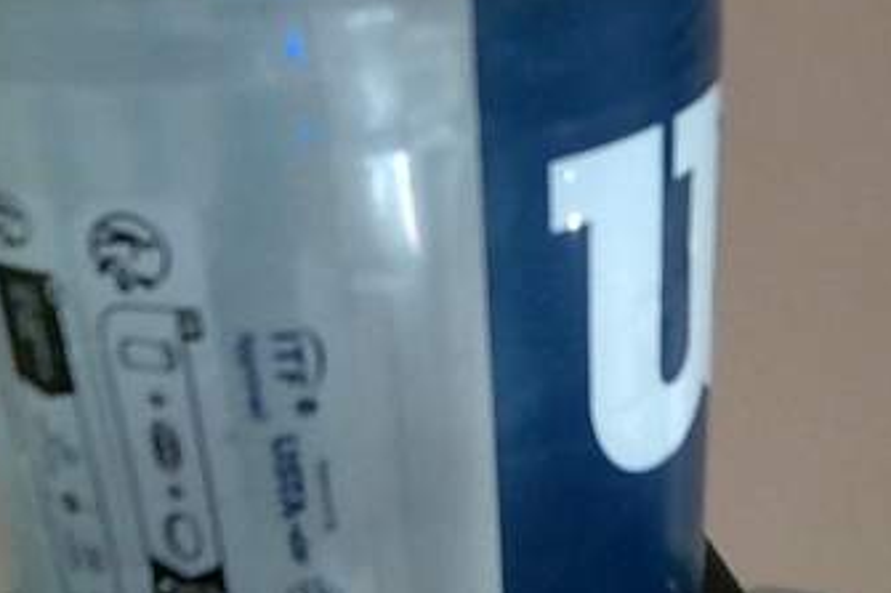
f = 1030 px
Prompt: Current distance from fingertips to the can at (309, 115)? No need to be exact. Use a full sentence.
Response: From the end effector fingertips to the can at (309, 115) it is 11 centimetres.

